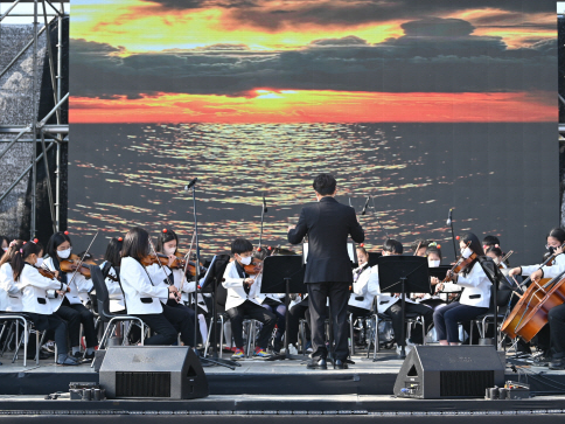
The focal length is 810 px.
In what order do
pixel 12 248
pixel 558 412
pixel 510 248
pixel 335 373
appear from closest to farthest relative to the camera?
pixel 558 412 → pixel 335 373 → pixel 12 248 → pixel 510 248

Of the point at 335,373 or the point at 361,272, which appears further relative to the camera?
the point at 361,272

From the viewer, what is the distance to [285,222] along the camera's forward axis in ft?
38.9

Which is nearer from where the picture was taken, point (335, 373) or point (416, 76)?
point (335, 373)

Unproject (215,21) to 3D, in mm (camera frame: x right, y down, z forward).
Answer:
(-987, -2802, 12021)

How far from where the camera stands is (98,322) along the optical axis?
8.84 meters

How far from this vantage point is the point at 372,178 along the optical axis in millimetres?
11806

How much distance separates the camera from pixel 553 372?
6294 mm

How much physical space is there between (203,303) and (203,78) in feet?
14.3

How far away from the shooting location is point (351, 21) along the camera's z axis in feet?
39.1

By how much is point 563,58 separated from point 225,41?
5279 millimetres

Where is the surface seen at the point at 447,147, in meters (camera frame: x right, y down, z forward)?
(2.40, -0.93, 11.76)

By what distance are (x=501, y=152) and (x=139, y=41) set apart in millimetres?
5534

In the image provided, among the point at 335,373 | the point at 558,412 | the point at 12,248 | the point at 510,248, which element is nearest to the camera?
the point at 558,412

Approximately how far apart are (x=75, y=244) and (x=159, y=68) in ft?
9.28

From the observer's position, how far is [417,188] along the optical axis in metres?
11.7

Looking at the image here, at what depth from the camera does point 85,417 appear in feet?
14.1

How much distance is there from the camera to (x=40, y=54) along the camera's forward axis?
12.9 metres

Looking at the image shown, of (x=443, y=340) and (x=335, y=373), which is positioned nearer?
(x=335, y=373)

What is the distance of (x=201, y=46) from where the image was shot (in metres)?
12.0

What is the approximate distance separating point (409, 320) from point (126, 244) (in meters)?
3.45

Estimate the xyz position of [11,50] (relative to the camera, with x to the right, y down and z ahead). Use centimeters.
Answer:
(-426, -253, 1297)

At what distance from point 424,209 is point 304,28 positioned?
3.18m
